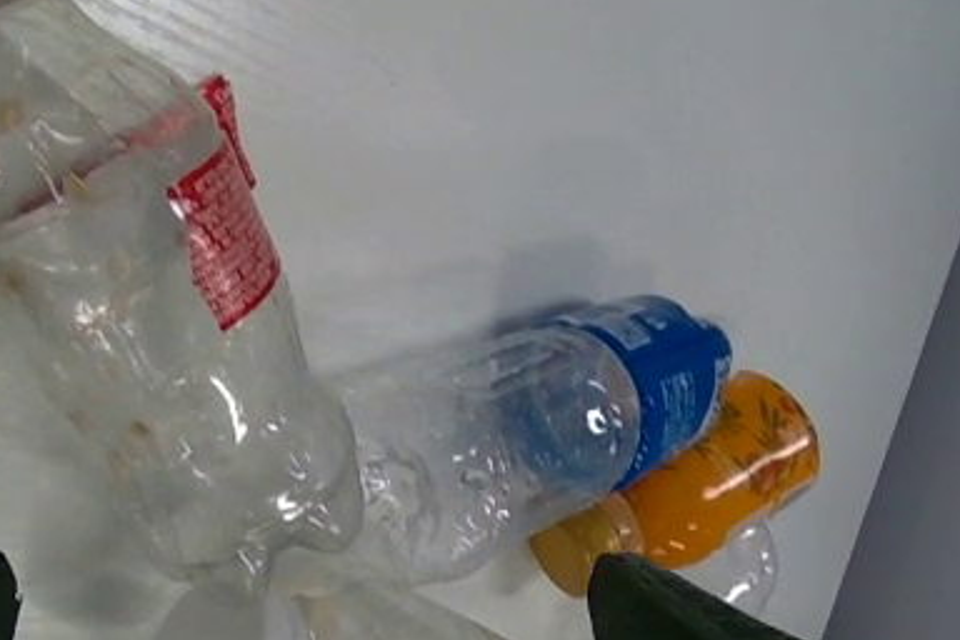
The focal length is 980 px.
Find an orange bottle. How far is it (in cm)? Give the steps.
Pixel: (756, 461)
Opposite edges: (571, 592), (798, 408)
Size in the image = sqrt((798 - 571)^2 + (592 - 408)^2) = 292 px
Physical size ≈ 12.1 cm
Distance = focal length * physical size / size in the image = 980 * 12.1 / 292 = 40.6 cm
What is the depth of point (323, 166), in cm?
27.8
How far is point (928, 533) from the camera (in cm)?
74.6
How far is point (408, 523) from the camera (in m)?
0.283
